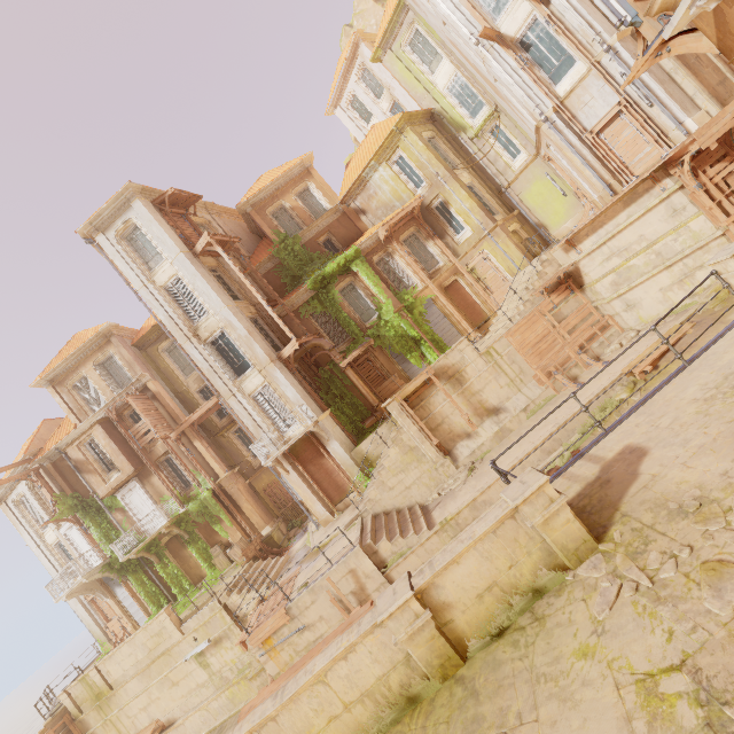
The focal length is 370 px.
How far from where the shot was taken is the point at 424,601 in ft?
16.4

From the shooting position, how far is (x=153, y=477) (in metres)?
23.5

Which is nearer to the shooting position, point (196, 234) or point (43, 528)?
point (196, 234)

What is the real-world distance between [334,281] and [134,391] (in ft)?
47.0

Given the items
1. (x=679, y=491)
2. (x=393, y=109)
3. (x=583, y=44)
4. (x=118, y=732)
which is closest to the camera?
(x=679, y=491)

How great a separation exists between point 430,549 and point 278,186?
23.8 meters

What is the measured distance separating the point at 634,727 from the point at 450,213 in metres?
23.5

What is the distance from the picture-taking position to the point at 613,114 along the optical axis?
47.8 ft

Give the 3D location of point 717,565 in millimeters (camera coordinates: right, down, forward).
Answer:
(3485, 1979, 3650)

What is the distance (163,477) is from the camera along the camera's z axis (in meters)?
23.5

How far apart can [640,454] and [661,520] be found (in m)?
1.56

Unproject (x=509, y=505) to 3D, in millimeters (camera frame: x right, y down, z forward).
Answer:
(1961, 1898, 5039)

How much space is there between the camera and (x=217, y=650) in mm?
17141

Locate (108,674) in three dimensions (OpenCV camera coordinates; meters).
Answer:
(-12.87, 15.33, 18.27)

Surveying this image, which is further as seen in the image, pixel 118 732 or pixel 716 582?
pixel 118 732

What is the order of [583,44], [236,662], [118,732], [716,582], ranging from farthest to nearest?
1. [118,732]
2. [236,662]
3. [583,44]
4. [716,582]

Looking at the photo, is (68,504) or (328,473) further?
(68,504)

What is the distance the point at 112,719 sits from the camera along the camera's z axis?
59.9 feet

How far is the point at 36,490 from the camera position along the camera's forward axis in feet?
79.8

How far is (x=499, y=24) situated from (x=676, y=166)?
9.75 meters

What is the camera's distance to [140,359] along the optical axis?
24.4 m

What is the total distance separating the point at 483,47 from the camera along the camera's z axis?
1600 centimetres

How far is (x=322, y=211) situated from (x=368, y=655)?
2562 centimetres
